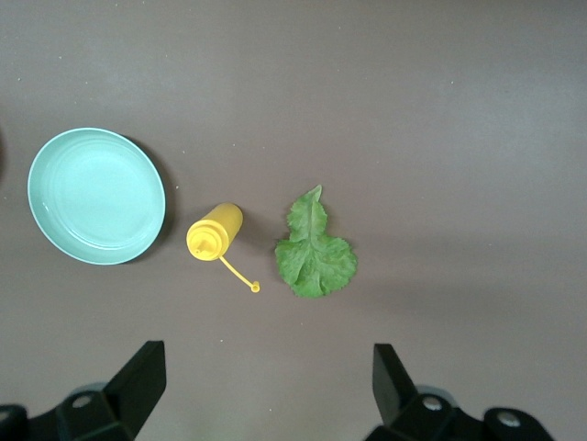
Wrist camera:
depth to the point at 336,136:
50.7 centimetres.
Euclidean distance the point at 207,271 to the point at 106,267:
16.0 centimetres.
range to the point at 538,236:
53.2 centimetres.
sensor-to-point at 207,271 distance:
55.4 centimetres.
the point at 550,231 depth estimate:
53.0 centimetres.
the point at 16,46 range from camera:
48.8 centimetres.
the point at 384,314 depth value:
56.4 centimetres.
